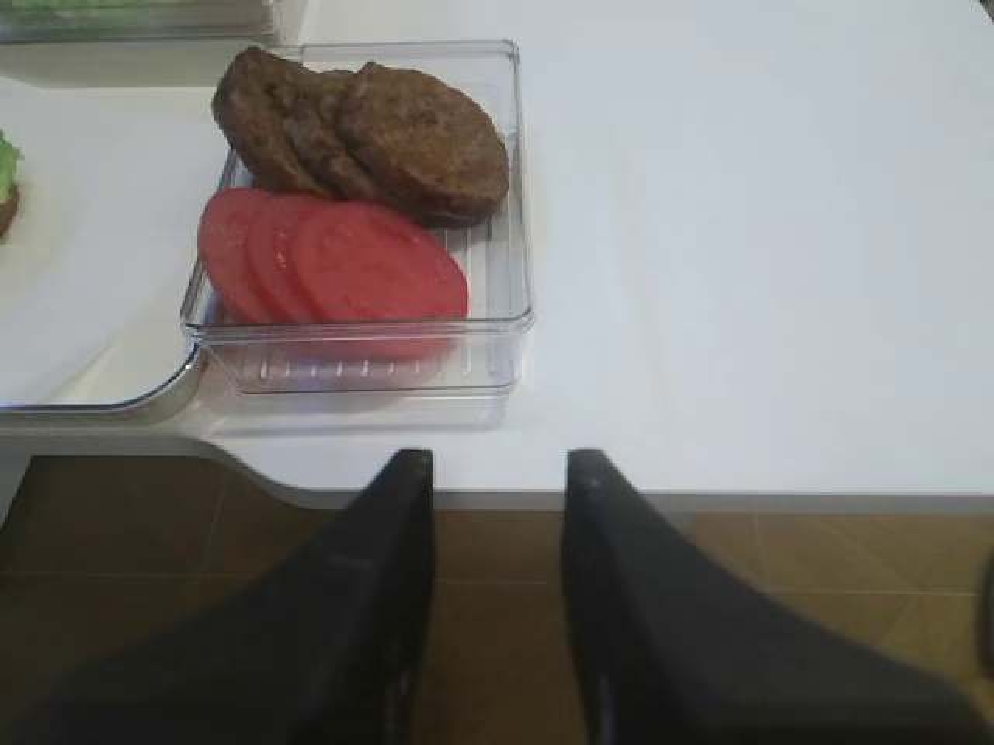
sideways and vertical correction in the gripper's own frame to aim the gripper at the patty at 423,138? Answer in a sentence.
The gripper should go 3.5 centimetres left and 2.8 centimetres up.

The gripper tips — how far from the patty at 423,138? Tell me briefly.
About 27.6 centimetres straight-line.

